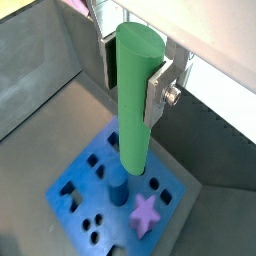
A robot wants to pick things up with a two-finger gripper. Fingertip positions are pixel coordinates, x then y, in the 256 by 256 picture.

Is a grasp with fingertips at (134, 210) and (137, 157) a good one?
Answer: No

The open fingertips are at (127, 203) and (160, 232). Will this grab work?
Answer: Yes

